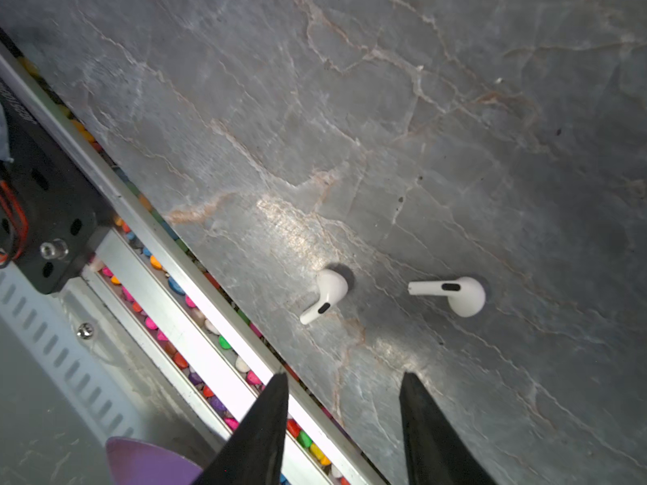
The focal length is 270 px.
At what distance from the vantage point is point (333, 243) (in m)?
0.139

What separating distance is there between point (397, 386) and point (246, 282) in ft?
0.311

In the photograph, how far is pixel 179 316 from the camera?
0.173 meters

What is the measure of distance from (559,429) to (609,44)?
0.159 m

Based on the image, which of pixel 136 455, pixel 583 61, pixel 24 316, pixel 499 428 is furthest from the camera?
pixel 24 316

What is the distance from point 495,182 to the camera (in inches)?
4.55

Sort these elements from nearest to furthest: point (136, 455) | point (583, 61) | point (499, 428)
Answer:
point (583, 61) → point (499, 428) → point (136, 455)

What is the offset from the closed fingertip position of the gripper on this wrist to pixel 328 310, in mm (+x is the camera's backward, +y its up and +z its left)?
(-49, 14, 3)

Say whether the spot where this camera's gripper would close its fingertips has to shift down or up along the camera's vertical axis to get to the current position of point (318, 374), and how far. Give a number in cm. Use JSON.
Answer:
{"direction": "down", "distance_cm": 1.9}

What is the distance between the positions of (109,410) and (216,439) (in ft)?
0.250

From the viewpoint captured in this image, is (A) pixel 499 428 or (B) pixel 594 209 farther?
(A) pixel 499 428

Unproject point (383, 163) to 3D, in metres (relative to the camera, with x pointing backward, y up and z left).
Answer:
(-0.128, 0.036, -0.030)

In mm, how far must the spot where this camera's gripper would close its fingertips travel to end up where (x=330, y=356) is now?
53

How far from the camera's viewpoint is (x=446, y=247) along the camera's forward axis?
0.125 m

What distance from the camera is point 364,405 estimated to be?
0.146 m

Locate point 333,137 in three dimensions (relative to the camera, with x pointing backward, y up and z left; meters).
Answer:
(-0.133, 0.049, -0.006)

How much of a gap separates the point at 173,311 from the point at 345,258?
112mm

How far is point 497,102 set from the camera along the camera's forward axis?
11.2 cm

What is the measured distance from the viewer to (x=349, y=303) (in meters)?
0.141

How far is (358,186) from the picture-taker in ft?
0.434

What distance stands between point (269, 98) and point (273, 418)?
13.0cm

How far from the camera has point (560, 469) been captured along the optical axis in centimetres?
12.3

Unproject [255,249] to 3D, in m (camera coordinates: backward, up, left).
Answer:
(-0.151, -0.003, 0.036)

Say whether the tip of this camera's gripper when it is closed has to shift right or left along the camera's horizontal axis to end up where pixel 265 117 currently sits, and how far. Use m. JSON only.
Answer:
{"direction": "left", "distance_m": 0.035}

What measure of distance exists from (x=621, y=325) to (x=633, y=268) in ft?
0.078

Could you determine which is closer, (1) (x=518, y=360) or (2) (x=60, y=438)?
(1) (x=518, y=360)

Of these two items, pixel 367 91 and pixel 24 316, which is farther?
pixel 24 316
